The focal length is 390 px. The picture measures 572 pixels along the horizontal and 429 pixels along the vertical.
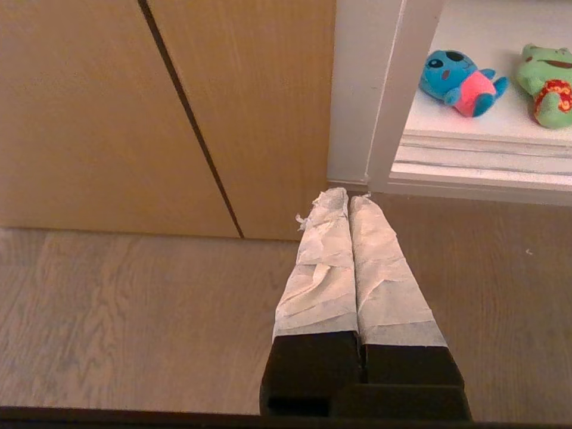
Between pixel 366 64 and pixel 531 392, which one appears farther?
pixel 531 392

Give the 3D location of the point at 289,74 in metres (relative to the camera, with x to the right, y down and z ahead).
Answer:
(0.004, -0.130, 0.362)

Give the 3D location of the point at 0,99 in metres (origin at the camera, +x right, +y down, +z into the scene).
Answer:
(-0.303, -0.123, 0.428)

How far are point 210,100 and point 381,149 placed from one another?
0.341 meters

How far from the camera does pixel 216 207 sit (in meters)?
0.627

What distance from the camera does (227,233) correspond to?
28.49 inches

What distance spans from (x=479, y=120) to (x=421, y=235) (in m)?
0.260

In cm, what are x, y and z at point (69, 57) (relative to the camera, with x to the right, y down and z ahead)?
(-19.9, -14.5, 36.7)

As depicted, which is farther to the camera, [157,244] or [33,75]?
[157,244]

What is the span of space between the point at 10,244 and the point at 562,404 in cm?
104.4

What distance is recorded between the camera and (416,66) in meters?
0.485

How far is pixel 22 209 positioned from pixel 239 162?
0.447 m

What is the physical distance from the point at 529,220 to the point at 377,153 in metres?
0.357

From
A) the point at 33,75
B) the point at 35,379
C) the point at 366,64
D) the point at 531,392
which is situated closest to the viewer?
the point at 33,75

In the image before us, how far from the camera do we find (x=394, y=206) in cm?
77.0

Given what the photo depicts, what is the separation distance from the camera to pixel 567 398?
59.8 cm

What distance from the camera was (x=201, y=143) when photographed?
47.4 cm

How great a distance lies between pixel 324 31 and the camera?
31.7 centimetres

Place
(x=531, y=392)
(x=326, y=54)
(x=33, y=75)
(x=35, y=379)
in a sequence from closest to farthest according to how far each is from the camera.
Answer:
1. (x=326, y=54)
2. (x=33, y=75)
3. (x=531, y=392)
4. (x=35, y=379)

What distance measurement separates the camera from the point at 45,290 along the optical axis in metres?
0.742

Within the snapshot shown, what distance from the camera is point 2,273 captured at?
0.762 metres

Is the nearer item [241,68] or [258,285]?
[241,68]

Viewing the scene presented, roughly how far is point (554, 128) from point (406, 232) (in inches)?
14.19
